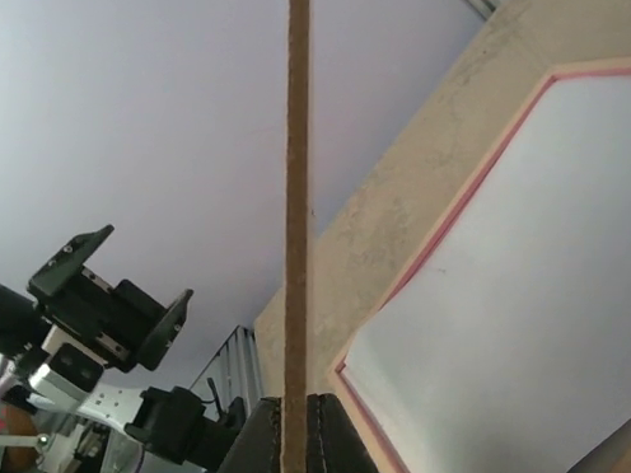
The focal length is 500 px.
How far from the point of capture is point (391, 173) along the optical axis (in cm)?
80.1

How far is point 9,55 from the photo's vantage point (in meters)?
0.745

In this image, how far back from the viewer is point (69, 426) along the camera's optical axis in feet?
4.605

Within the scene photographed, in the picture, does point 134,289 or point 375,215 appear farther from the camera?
point 375,215

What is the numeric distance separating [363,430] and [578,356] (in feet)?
0.749

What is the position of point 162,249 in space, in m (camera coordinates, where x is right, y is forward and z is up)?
(-0.279, 0.898, -0.025)

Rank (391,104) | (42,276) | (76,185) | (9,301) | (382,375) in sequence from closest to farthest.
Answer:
(42,276) → (9,301) → (382,375) → (76,185) → (391,104)

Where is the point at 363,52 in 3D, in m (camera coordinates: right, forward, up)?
(0.080, 0.858, 0.312)

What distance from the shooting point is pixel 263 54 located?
2.709 feet

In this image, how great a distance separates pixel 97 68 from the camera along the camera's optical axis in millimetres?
778

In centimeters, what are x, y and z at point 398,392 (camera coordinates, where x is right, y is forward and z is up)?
(8.3, 49.6, -15.6)

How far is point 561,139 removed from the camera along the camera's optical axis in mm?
511

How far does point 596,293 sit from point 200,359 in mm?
784

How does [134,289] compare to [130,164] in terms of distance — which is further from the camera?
[130,164]

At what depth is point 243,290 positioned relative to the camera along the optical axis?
957 millimetres

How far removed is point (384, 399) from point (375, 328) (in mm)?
103

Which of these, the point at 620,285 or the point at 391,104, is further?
the point at 391,104

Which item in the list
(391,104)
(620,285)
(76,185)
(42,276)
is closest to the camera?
(620,285)

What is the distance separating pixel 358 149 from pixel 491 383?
22.64 inches

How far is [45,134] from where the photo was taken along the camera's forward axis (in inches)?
31.12

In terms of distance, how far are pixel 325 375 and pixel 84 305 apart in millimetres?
316

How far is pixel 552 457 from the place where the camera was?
335mm

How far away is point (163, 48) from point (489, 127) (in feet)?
1.676
